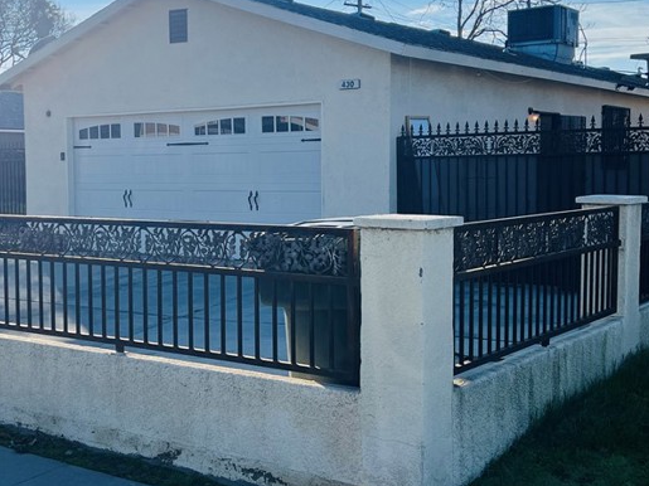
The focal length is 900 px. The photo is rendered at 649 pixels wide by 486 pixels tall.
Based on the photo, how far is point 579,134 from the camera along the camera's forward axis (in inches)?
423

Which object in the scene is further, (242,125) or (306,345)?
(242,125)

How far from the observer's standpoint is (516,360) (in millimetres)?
5623

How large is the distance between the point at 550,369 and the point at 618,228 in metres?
1.79

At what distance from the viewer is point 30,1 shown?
3615 centimetres

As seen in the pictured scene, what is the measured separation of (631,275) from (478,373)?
2.66 metres

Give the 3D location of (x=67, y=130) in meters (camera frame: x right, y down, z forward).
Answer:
(-4.35, -1.91, 14.84)

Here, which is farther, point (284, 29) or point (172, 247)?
point (284, 29)

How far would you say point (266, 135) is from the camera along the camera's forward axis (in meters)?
12.8

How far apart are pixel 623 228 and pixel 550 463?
8.48 ft

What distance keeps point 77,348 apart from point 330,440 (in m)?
1.98

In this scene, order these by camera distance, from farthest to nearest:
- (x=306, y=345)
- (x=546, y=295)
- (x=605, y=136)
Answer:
(x=605, y=136)
(x=546, y=295)
(x=306, y=345)

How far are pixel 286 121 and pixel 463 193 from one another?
2739mm

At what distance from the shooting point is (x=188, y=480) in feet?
17.1

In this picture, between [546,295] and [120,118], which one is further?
[120,118]

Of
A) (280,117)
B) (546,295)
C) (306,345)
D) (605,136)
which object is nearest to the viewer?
(306,345)

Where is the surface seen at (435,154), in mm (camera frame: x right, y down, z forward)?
(1399, -1137, 11589)

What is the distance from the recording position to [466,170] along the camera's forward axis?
1141 cm

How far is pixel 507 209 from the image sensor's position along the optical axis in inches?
441

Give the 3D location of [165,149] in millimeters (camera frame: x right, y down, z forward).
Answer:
(-2469, -1460, 13759)

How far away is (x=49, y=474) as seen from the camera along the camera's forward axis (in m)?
5.36

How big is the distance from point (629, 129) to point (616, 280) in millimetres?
3756

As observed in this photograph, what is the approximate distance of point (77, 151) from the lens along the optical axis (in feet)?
48.8
